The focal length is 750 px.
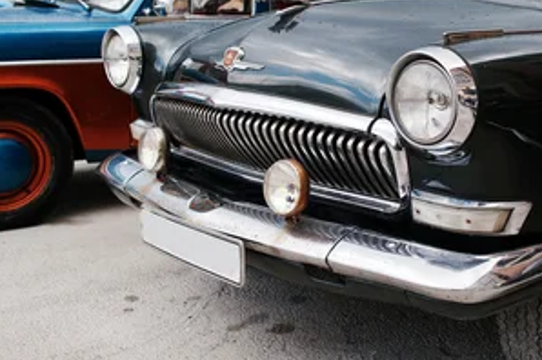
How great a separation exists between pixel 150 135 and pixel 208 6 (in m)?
2.50

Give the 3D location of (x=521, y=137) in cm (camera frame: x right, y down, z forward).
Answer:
(66, -11, 191)

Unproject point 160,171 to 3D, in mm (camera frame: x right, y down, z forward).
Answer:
(-416, -36, 2964)

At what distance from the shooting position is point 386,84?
6.58ft

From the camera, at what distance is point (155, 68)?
312 centimetres

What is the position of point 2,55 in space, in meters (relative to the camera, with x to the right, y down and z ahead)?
(-1.42, -0.67, 4.19)

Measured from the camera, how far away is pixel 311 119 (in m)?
2.23

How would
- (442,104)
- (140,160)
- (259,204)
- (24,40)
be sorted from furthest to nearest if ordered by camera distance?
(24,40), (140,160), (259,204), (442,104)

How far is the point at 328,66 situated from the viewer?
2.31m

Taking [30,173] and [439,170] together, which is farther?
[30,173]

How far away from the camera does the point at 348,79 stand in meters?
2.22

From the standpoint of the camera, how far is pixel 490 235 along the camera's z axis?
1.96 meters

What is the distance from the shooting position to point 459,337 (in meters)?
2.98

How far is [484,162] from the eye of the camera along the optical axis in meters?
1.89

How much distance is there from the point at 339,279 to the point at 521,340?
615 mm

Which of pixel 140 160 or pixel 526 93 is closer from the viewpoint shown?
pixel 526 93

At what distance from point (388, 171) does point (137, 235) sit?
2.51 metres

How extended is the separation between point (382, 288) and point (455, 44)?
702 millimetres

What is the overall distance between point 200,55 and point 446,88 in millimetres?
1223

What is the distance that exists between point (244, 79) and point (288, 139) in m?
0.34

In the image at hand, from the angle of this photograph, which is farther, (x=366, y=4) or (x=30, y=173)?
(x=30, y=173)

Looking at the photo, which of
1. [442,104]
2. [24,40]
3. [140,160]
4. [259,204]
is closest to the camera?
[442,104]

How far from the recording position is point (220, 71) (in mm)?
2692
